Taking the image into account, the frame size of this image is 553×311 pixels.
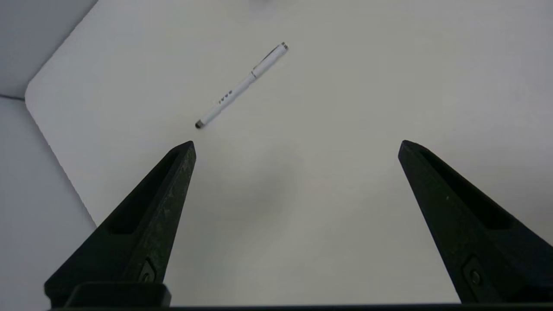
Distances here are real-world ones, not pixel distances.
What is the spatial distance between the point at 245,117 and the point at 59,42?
0.322 meters

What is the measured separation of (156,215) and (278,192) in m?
0.237

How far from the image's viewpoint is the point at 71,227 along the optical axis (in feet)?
1.225

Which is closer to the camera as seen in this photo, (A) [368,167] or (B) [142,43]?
(A) [368,167]

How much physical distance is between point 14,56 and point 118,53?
0.491 feet

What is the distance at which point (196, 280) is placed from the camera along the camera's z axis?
0.348m

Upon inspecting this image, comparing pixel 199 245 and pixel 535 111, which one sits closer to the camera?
pixel 535 111

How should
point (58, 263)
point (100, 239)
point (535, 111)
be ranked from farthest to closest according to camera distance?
point (58, 263)
point (535, 111)
point (100, 239)

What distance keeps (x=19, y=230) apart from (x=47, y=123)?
17.7 cm

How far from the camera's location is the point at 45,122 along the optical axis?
424mm

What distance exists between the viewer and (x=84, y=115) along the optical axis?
400mm

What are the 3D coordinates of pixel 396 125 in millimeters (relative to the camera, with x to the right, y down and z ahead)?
(121, -32, 278)

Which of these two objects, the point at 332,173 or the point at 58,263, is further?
the point at 58,263

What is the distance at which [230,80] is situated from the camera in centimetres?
33.1

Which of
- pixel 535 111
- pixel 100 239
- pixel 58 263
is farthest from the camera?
pixel 58 263

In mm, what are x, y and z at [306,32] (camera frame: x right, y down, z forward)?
(34, -137, 304)

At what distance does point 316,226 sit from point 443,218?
0.217 metres

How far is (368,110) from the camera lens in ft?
0.937

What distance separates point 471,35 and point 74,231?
51.7 cm

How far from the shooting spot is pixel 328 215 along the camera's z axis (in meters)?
0.299

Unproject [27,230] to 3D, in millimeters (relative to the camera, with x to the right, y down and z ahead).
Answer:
(-297, 87, 329)

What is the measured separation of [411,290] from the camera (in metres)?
0.275

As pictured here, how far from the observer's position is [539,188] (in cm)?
24.3
